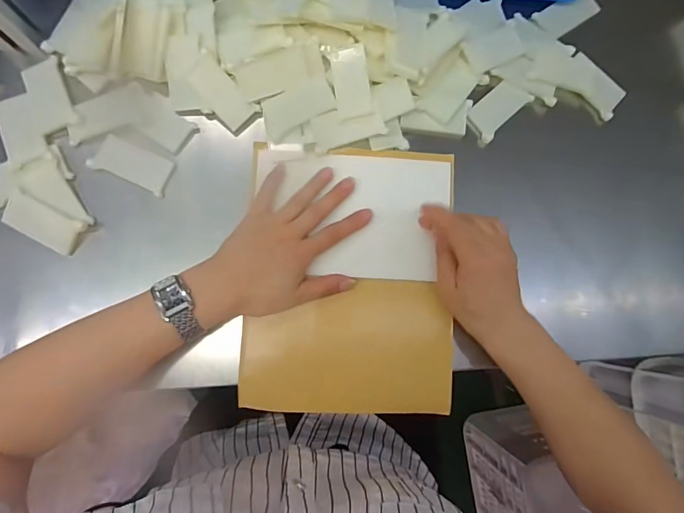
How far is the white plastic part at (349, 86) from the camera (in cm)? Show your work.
Edge pixels: (345, 48), (358, 116)
True span ≈ 6.9 cm
Span in pixels = sqrt((358 - 345)^2 + (116 - 48)^2) = 69 px
Focal length ≈ 410 px
Distance = focal length * true span / span in pixels = 410 * 6.9 / 69 = 41.0 cm
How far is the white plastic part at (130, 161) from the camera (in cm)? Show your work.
Edge pixels: (98, 150), (167, 180)
True span ≈ 7.3 cm
Span in pixels = sqrt((167 - 98)^2 + (180 - 150)^2) = 75 px
Distance = focal length * true span / span in pixels = 410 * 7.3 / 75 = 39.9 cm
